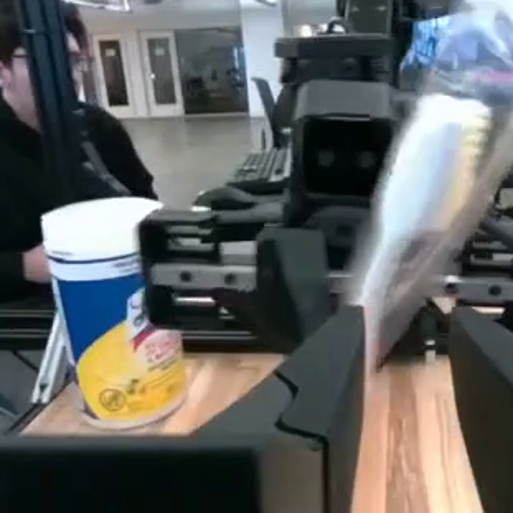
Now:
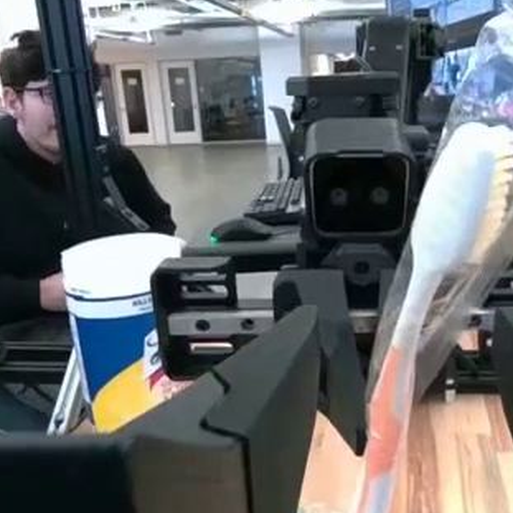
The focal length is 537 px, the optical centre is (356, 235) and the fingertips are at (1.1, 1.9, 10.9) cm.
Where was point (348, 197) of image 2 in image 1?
[336, 159]
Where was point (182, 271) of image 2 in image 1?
[166, 223]
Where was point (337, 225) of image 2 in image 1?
[323, 186]
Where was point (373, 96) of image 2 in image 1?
[363, 58]
